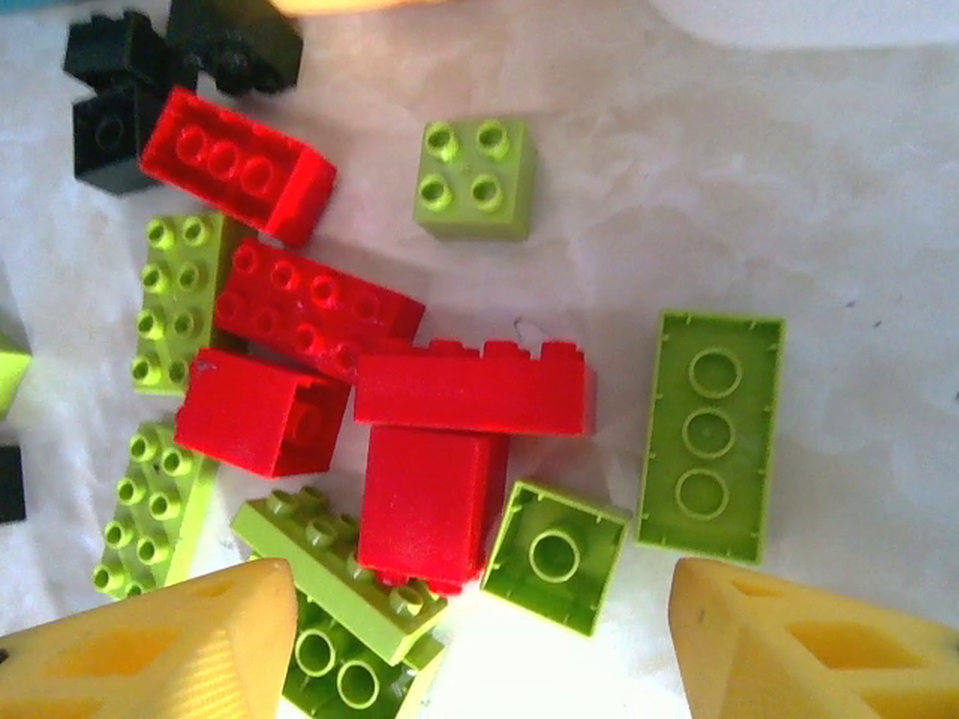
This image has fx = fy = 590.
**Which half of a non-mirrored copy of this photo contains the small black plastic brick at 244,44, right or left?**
left

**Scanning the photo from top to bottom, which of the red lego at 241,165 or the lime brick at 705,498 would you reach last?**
the lime brick

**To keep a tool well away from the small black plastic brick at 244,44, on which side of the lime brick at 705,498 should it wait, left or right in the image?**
right

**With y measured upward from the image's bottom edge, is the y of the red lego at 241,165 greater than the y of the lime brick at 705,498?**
yes

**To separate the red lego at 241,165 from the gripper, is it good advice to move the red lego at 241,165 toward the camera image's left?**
yes

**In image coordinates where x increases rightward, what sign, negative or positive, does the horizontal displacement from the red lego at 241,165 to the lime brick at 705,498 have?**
positive

